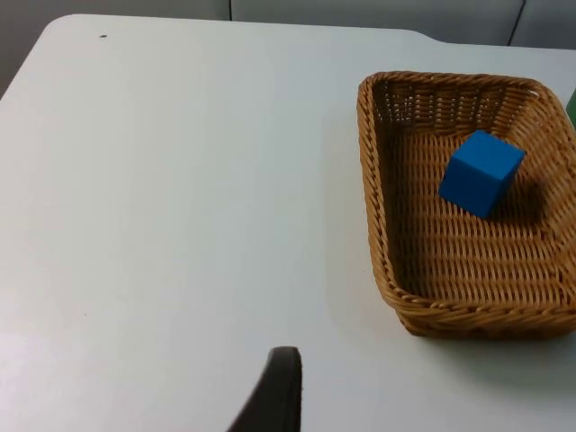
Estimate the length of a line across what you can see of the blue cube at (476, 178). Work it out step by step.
True size ~ 7.0 cm
Edges: (462, 207), (497, 138)
Size in the image = sqrt((497 - 462)**2 + (207 - 138)**2) = 77 px
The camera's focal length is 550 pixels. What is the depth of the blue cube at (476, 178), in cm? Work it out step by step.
Distance = focal length * true size / size in the image = 550 * 7.0 / 77 = 50.0 cm
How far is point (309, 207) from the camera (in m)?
0.54
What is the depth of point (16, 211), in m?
0.52
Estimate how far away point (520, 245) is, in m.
0.50
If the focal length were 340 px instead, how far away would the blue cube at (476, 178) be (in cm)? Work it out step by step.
Distance = focal length * true size / size in the image = 340 * 7.0 / 77 = 30.9 cm
